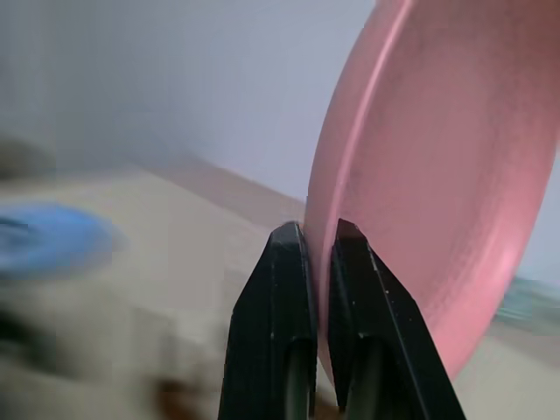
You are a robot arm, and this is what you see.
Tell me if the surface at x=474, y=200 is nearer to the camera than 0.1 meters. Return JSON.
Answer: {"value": false}
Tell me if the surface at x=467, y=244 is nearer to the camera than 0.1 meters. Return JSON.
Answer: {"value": false}
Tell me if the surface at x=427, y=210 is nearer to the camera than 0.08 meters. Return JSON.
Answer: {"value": false}
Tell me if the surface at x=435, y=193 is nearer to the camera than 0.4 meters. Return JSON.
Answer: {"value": true}
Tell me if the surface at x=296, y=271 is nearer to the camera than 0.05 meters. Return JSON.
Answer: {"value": false}
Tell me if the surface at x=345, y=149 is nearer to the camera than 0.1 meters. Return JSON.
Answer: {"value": true}
